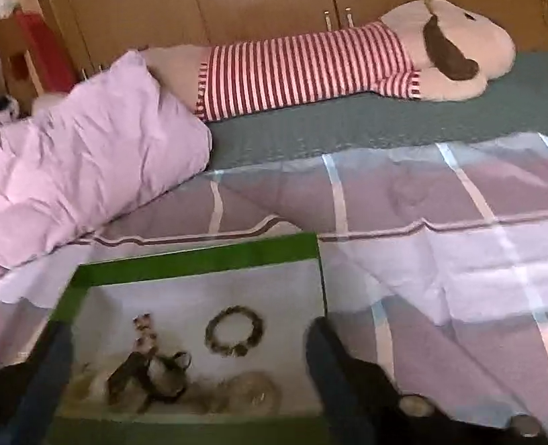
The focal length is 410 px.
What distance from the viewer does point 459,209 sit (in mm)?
512

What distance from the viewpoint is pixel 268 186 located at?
2.168ft

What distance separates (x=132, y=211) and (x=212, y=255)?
298 mm

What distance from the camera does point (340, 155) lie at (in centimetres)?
68.2

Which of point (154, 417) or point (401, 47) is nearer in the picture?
point (154, 417)

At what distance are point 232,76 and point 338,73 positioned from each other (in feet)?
0.818

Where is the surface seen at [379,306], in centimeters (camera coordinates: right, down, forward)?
(10.7, 8.2, 39.9)

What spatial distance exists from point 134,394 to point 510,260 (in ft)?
1.386

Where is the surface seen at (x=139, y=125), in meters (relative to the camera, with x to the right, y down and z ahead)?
(-0.229, -0.169, 0.674)

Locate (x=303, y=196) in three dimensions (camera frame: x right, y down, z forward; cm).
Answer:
(4.5, -3.8, 61.3)

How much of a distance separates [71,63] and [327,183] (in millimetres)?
960

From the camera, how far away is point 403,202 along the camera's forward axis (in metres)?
0.550

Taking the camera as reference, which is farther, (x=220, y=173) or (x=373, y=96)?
(x=373, y=96)

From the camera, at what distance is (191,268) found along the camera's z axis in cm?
43.8

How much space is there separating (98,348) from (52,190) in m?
0.302

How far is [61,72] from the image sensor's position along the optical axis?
3.446ft

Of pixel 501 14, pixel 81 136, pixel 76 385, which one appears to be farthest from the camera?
pixel 501 14

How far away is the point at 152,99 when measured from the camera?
70.2 centimetres

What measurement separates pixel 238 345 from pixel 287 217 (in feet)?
0.744

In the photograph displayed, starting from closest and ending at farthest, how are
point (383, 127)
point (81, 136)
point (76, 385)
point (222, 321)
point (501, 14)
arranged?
point (76, 385) → point (222, 321) → point (81, 136) → point (383, 127) → point (501, 14)

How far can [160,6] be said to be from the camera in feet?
3.436

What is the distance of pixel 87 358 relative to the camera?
0.400 m

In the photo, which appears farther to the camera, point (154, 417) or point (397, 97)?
point (397, 97)
